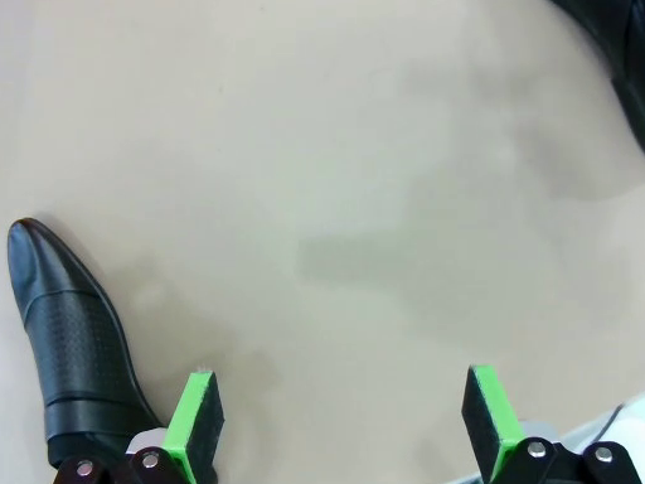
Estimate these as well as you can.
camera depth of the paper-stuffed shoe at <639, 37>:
185 mm
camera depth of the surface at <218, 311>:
316 mm
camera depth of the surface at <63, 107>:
302 mm
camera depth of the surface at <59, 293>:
288 mm
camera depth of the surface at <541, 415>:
303 mm
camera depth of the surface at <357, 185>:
289 mm
